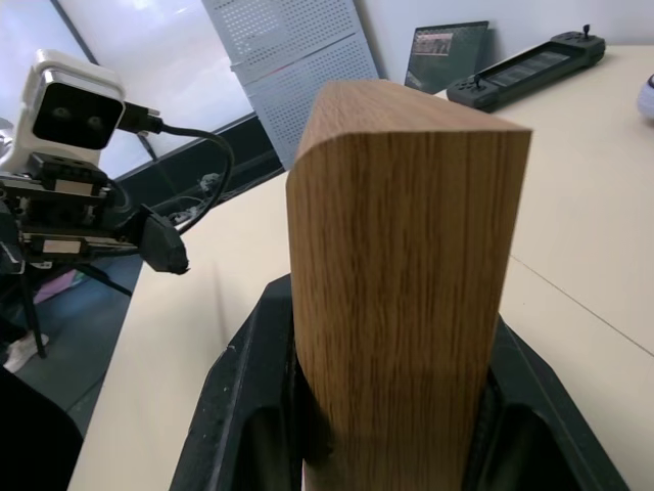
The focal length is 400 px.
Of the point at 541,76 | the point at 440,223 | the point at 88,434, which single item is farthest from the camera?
the point at 541,76

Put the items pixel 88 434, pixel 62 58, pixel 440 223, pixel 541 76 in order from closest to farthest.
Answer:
1. pixel 440 223
2. pixel 62 58
3. pixel 88 434
4. pixel 541 76

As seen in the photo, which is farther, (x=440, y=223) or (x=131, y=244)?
(x=131, y=244)

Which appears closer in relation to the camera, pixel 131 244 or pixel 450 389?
pixel 450 389

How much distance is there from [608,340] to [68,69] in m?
0.336

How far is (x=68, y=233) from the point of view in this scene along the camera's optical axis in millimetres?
233

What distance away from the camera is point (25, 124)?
0.219 meters

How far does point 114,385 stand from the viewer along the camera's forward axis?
0.394 meters

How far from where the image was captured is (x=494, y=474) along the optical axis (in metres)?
0.061

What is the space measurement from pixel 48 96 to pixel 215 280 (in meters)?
0.299

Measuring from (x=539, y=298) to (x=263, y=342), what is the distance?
262 mm

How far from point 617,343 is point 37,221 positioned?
1.100ft

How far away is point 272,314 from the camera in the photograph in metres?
0.072

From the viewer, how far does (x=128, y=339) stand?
454mm

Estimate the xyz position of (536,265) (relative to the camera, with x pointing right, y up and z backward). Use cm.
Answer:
(16.0, -1.5, -29.8)

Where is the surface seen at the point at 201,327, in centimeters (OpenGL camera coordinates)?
(-12.2, -8.5, -41.0)

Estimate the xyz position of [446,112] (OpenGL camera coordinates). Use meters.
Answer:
(0.020, 0.021, -0.064)

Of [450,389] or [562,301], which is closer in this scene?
[450,389]

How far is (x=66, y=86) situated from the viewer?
0.698 feet

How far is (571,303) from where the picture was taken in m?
0.260

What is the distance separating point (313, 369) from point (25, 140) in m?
0.242

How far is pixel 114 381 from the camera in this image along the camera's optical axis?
400 mm

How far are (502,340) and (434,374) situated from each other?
0.017 m
